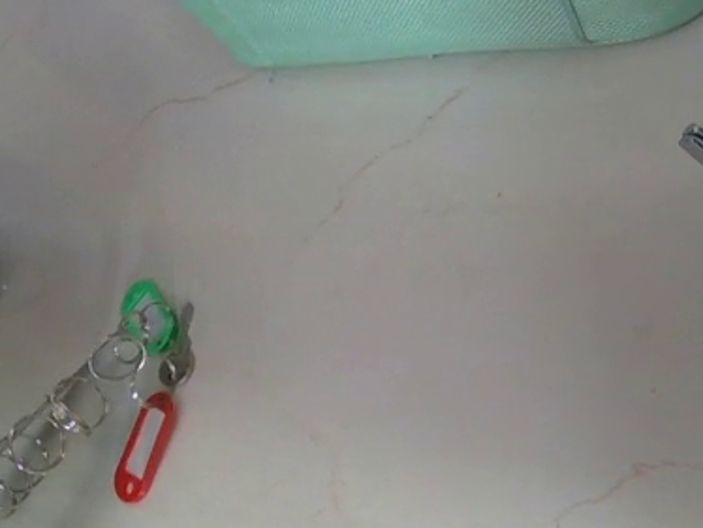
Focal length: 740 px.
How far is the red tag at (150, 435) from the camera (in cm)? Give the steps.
Physical size ~ 4.9 cm
Opposite edges: (124, 501), (167, 393)
Size in pixels = sqrt((167 - 124)**2 + (501 - 393)**2) = 116 px
Depth = focal length * physical size / size in pixels = 740 * 4.9 / 116 = 31.3 cm
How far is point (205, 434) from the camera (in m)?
0.304
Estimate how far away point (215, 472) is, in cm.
29.5
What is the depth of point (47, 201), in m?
0.423
